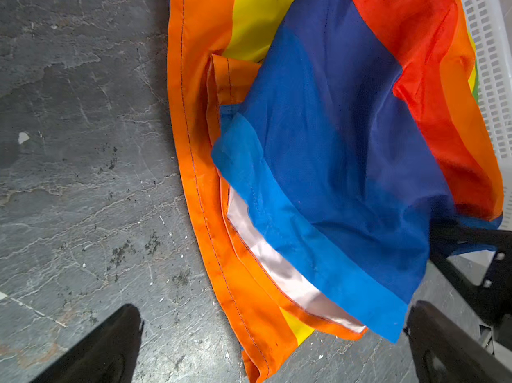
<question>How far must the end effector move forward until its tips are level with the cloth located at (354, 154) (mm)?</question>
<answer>~124 millimetres</answer>
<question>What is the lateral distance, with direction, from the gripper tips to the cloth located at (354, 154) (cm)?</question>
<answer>right: 6.0 centimetres</answer>
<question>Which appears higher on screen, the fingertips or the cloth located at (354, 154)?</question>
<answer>the cloth located at (354, 154)</answer>
